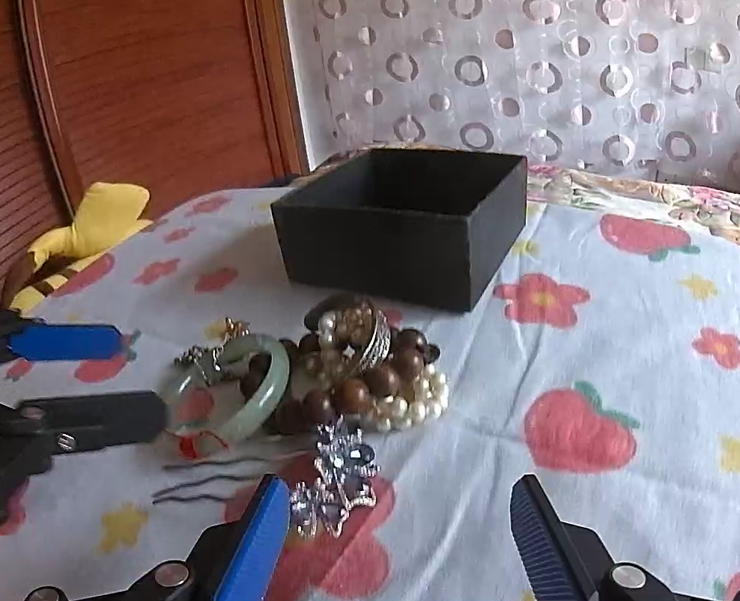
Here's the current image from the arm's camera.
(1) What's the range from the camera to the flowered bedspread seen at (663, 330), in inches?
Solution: 8.5 in
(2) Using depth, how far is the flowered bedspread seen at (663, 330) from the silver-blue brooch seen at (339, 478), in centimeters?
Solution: 18.8 cm
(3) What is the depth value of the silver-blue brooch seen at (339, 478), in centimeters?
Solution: 15.3 cm
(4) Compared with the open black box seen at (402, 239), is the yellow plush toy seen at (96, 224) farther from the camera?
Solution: yes
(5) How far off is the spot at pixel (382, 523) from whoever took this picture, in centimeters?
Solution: 14.9 cm
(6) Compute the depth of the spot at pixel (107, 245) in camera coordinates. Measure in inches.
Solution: 27.6 in
